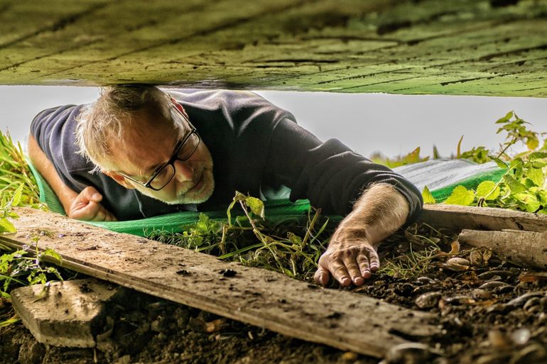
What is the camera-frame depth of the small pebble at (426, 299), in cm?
157.9
